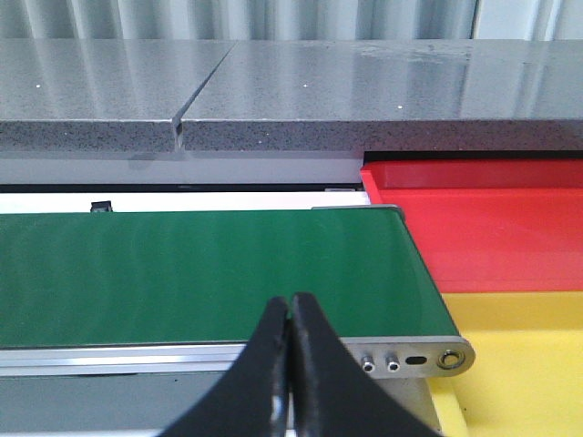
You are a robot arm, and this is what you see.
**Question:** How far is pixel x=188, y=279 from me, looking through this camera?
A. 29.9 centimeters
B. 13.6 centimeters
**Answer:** A.

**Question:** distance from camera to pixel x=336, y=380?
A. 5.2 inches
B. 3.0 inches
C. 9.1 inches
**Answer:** B.

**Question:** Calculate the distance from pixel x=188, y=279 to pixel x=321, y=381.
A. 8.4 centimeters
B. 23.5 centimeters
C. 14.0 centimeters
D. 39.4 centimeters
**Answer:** B.

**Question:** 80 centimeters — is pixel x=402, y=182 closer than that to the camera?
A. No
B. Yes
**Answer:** B.

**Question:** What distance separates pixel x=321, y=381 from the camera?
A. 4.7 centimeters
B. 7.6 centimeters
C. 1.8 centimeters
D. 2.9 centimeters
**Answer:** B.

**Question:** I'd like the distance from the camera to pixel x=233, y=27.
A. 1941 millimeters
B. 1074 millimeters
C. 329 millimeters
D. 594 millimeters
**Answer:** B.

